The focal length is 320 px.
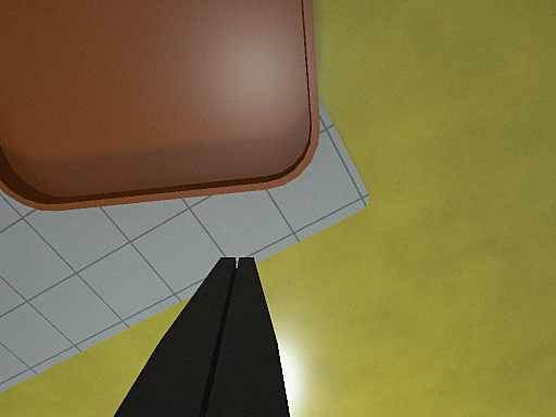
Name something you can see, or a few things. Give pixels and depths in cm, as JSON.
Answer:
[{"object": "tray", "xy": [153, 99], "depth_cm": 17.1}]

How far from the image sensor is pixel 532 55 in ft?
0.541

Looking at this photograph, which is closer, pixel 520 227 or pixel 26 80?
pixel 26 80

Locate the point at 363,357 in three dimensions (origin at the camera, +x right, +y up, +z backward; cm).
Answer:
(6.6, -11.5, -24.5)

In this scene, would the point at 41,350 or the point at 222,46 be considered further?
the point at 41,350

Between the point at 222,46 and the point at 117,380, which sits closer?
the point at 222,46

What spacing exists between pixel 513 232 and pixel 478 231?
2.2 cm

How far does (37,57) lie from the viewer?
164 millimetres

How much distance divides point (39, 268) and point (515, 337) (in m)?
0.343

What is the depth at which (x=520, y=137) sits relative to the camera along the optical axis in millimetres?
181

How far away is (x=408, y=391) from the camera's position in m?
0.259

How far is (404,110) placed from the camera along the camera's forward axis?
0.576 ft

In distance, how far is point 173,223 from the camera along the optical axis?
0.665 feet

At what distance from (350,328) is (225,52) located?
199mm

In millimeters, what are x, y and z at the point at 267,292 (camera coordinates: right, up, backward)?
(-7, -59, -223)

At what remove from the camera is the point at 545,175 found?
7.44 inches

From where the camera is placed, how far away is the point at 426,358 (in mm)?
245

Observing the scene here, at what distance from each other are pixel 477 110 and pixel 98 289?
0.264m
